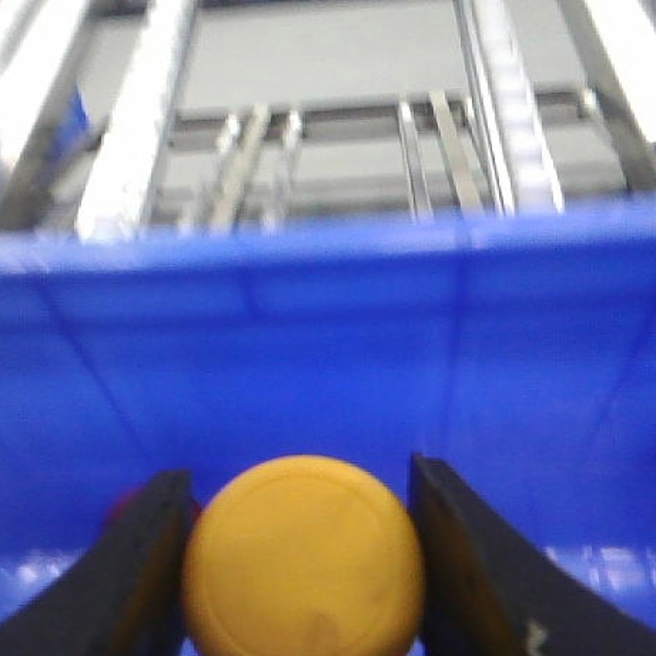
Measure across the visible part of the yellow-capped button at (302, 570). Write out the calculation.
Physical size ~ 3.4 cm
Edges: (184, 570), (422, 570)
Size in the image = 422 - 184 = 238 px
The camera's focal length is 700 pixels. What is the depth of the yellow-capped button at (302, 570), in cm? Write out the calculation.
Depth = focal length * physical size / size in the image = 700 * 3.4 / 238 = 10.0 cm
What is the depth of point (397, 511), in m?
0.108
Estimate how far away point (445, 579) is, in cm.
9.5
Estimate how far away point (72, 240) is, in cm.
23.8
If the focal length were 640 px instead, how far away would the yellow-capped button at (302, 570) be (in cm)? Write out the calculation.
Depth = focal length * physical size / size in the image = 640 * 3.4 / 238 = 9.1 cm
